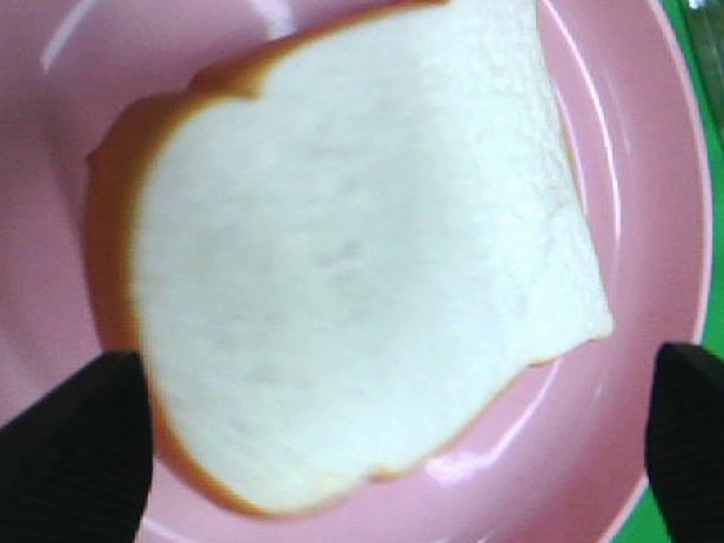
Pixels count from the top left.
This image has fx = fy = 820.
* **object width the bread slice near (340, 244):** 13.1 cm
